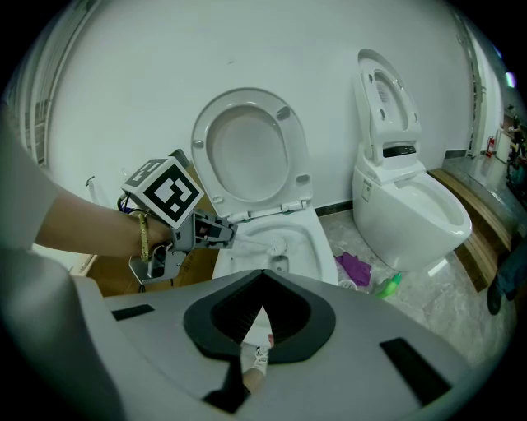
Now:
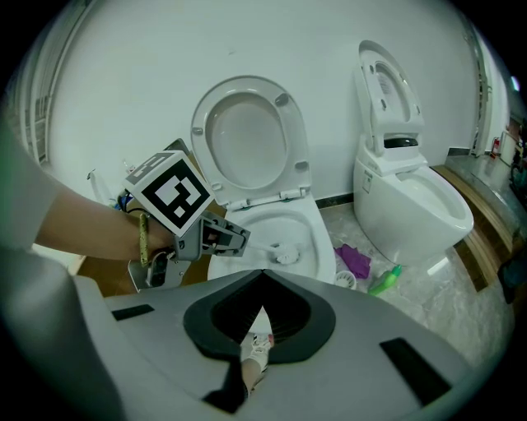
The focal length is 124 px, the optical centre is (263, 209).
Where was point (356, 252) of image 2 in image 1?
[356, 260]
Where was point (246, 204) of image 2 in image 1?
[247, 216]
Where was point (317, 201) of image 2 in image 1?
[317, 210]
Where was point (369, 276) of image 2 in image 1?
[369, 283]
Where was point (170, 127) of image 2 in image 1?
[169, 137]
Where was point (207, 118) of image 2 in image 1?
[207, 131]
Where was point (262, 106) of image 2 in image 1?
[263, 119]
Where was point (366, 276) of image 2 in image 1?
[366, 283]
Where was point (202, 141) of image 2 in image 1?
[202, 153]
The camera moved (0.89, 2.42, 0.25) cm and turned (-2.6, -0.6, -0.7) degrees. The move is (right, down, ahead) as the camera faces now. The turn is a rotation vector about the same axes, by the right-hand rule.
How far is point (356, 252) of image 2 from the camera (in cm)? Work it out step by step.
Match in image 1: (356, 260)
Lens distortion: too large to triangulate
Estimated depth ≈ 55.2 cm
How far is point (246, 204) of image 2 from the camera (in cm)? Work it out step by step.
Match in image 1: (247, 216)
Lens distortion: small
Corrected for the turn = (247, 216) rotated by (2.6, 0.6, 0.7) degrees = (248, 210)
Disparity in y = 210 − 204 = 6 px, too small to triangulate
Estimated depth ≈ 46.4 cm
